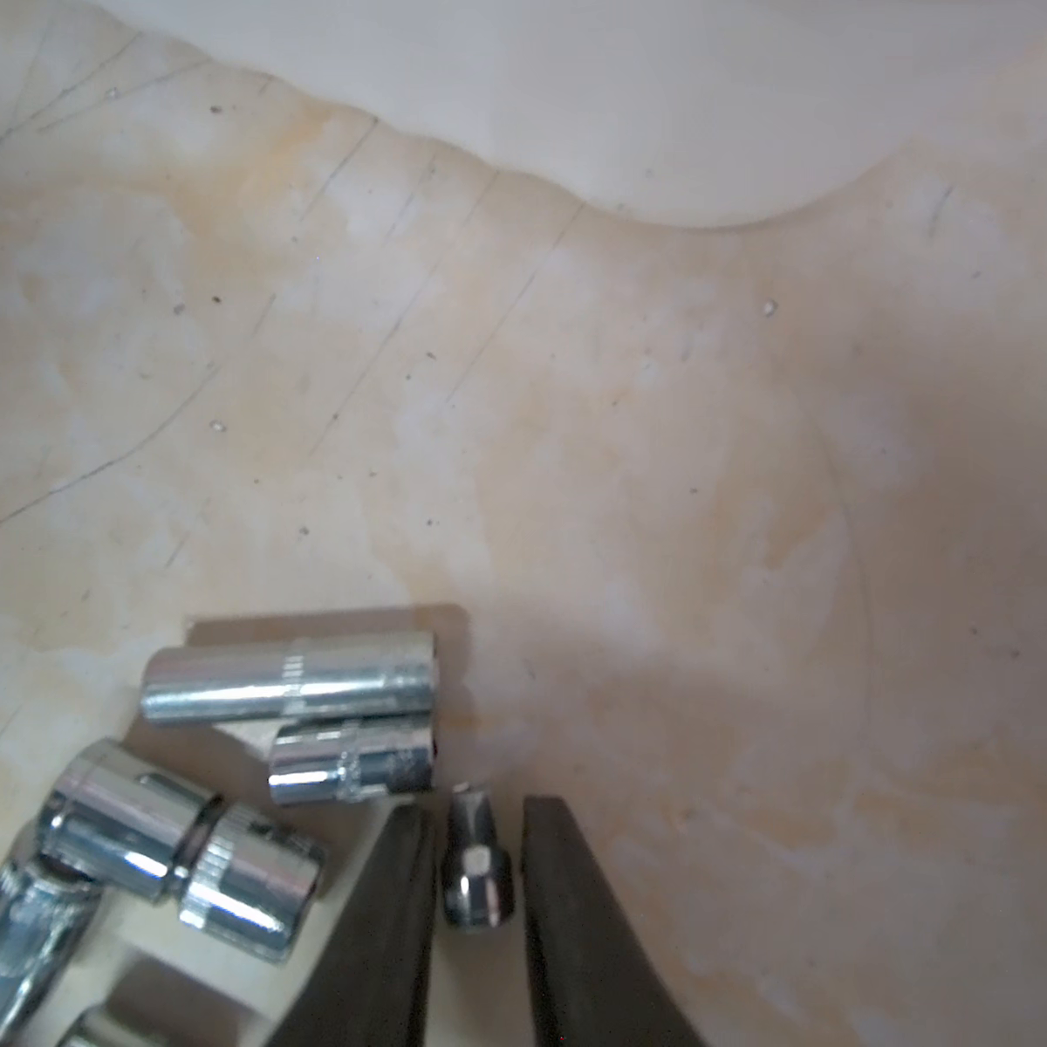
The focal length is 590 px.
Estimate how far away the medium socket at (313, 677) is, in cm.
9.6
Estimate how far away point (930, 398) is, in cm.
10.0
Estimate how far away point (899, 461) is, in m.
0.100
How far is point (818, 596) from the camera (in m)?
0.100
